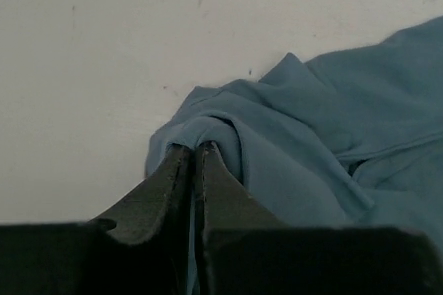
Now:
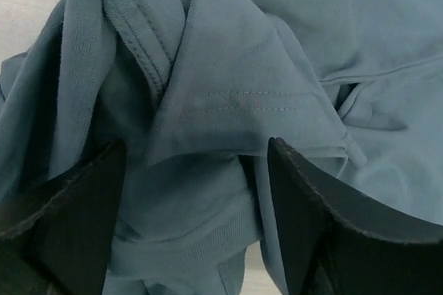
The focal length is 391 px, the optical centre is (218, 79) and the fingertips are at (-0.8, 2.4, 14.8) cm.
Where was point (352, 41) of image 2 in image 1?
[351, 131]
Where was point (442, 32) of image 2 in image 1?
[431, 118]
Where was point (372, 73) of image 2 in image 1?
[367, 153]
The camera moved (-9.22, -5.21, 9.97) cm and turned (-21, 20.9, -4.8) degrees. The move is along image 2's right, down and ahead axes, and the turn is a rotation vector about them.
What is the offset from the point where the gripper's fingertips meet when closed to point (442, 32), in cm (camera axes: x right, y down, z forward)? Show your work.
In image 1: (431, 118)
Lens distortion: small
Corrected for the turn = (431, 118) rotated by (21, -20.9, 4.8) degrees = (275, -15)
Disparity in x = 275 - 442 = -167 px
Pixels from centre = 275 - 218 = 57 px
Depth = (focal length · move right - pixels from centre · move ahead) / disparity = (391 · (-9.22) - 57 · 9.97) / (-167) = (-3605.02 - 568.29) / (-167) = -4173.31 / (-167) = 25.0 cm
Right of the camera ≈ 14.5 cm
Down from the camera ≈ -3.0 cm
From the fingertips = (right, down, depth) - fingertips = (14.5, -3.0, 25.0) - (-0.8, 2.4, 14.8) = (15.3, -5.4, 10.2) cm
Would the fingertips close on that exact spot? no
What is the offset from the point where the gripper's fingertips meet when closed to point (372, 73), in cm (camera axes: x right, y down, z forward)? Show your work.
In image 1: (367, 153)
Lens distortion: small
Corrected for the turn = (367, 153) rotated by (21, -20.9, 4.8) degrees = (216, 12)
Disparity in x = 216 - 372 = -156 px
Pixels from centre = 216 - 218 = -2 px
Depth = (focal length · move right - pixels from centre · move ahead) / disparity = (391 · (-9.22) - (-2) · 9.97) / (-156) = (-3605.02 - (-19.94)) / (-156) = -3585.08 / (-156) = 23.0 cm
Right of the camera = (x - centre x) · depth / focal length = (372 - 218) · 23.0 / 391 = 9.1 cm
Down from the camera = (y - centre y) · depth / focal length = (73 - 79) · 23.0 / 391 = -0.4 cm
From the fingertips = (right, down, depth) - fingertips = (9.1, -0.4, 23.0) - (-0.8, 2.4, 14.8) = (9.9, -2.8, 8.2) cm
Would the fingertips close on that exact spot? no
